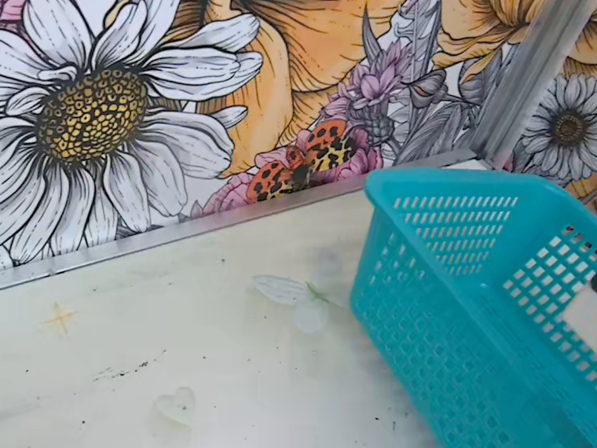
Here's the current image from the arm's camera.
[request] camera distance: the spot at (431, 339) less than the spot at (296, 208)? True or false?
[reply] True
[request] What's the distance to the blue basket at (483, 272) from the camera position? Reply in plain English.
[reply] The distance from the camera to the blue basket at (483, 272) is 23.0 in.
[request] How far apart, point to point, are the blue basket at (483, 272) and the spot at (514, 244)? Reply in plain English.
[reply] Measured in 3D, the distance from the blue basket at (483, 272) to the spot at (514, 244) is 1.5 in.
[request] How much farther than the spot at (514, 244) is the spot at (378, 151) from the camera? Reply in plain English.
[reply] How much farther the spot at (378, 151) is than the spot at (514, 244) from the camera: 6.4 in.
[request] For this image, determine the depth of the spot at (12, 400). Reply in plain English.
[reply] The image puts the spot at (12, 400) at a depth of 14.9 in.
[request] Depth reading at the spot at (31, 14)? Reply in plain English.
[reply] Looking through the camera, the spot at (31, 14) is about 15.2 in away.
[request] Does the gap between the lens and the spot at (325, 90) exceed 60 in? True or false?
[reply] False
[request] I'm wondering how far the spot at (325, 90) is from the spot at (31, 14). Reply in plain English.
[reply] The vector from the spot at (31, 14) to the spot at (325, 90) has a length of 12.4 in.
